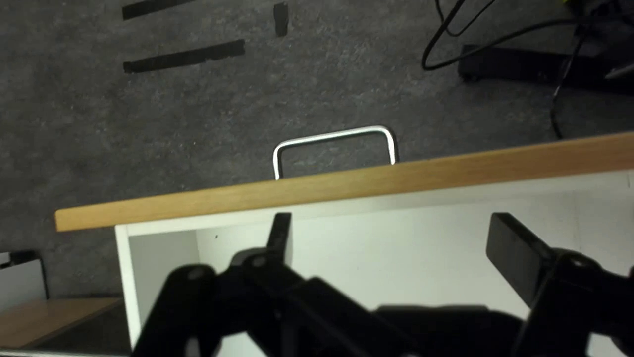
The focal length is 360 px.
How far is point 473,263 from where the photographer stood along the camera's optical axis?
0.318 meters

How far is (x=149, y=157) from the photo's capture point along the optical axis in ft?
4.244

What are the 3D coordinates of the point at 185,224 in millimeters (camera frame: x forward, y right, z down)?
(255, -93, 32)

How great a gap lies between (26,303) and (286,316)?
1.793 m

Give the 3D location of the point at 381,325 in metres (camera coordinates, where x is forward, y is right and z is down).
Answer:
(0.080, 0.014, 0.032)

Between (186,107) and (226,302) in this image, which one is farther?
(186,107)

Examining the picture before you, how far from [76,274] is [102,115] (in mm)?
633

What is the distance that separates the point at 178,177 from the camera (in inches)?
49.59

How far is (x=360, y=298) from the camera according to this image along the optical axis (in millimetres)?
352

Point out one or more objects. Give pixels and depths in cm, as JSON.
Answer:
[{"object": "metal handle", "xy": [332, 137], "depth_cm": 107.6}]

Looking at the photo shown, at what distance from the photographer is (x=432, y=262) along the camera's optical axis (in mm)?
329

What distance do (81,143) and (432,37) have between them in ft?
4.266

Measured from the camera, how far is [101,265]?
1.389 meters

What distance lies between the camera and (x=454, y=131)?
97.8 cm

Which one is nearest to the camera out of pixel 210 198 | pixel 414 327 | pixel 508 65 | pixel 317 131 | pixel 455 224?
pixel 414 327

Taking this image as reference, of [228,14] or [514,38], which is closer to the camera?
[514,38]

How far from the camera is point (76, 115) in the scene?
54.73 inches

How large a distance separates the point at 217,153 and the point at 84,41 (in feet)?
2.284
